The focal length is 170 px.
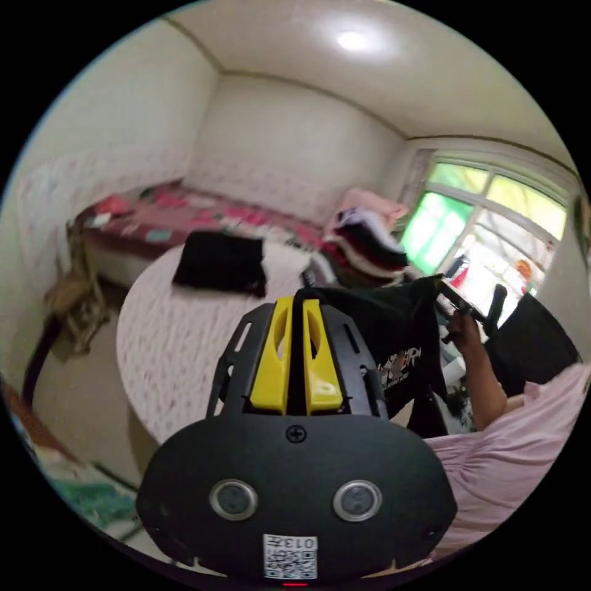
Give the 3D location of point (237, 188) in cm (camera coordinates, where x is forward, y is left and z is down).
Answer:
(213.0, 87.3, -162.1)

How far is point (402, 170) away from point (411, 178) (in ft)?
1.05

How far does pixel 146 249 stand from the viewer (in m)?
0.79

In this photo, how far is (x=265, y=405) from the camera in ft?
0.20

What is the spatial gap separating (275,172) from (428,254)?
2.35m

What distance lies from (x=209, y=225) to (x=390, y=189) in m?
2.59

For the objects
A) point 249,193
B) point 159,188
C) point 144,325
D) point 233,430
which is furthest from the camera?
point 249,193

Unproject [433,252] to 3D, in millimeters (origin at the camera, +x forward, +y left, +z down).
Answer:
(1715, -1685, -591)

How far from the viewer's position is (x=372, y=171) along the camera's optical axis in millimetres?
2116

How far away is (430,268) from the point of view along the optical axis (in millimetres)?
1751

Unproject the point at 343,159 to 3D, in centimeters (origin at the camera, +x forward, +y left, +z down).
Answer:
(200.6, -67.6, -208.0)

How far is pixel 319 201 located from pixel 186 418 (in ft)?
9.16

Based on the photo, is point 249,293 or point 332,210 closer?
point 249,293

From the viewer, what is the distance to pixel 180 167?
162.5 cm

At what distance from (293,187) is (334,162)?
28.72 inches

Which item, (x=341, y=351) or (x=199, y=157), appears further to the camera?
(x=199, y=157)

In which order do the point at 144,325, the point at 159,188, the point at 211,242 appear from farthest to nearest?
the point at 159,188 > the point at 211,242 > the point at 144,325

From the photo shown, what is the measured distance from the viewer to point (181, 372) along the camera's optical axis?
35.4 cm

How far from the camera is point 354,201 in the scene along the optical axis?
2.07 m

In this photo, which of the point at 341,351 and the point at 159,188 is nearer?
the point at 341,351

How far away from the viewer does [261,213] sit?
77.44 inches

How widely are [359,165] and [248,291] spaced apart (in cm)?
268.8

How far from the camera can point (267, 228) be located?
1587 millimetres
